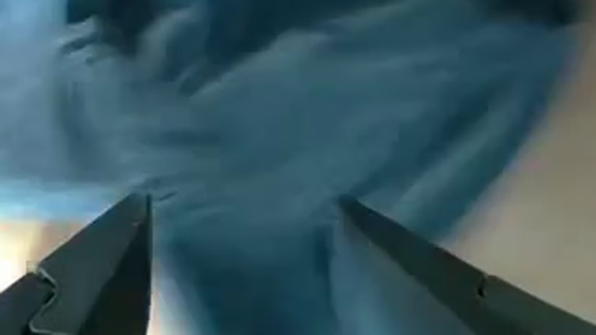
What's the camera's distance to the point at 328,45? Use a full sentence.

Measured from the camera, the point at 328,45 is 0.180 m away.

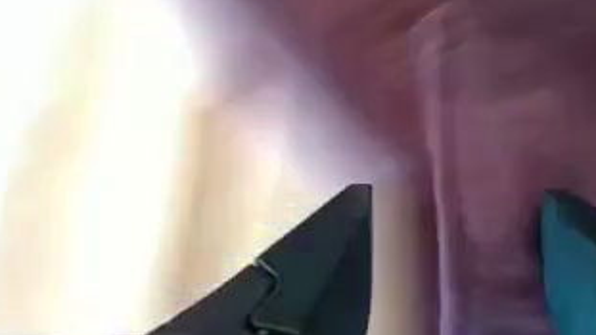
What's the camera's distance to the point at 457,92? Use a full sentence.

Measured from the camera, the point at 457,92 is 0.137 m away.

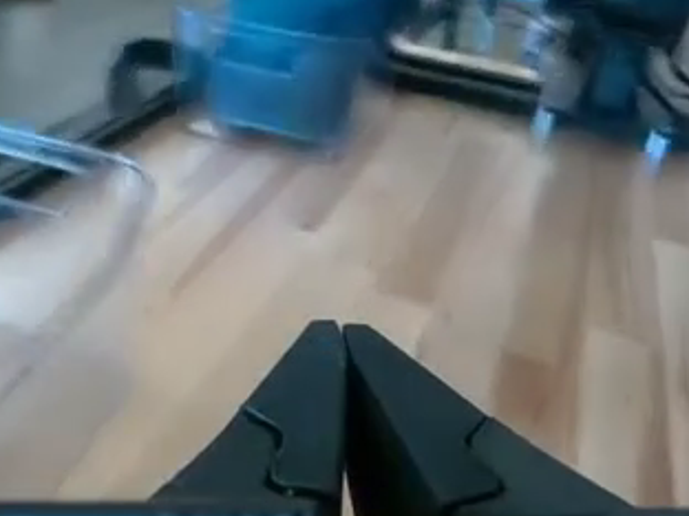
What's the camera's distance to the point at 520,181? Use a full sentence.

Measured from the camera, the point at 520,181 is 0.593 m away.

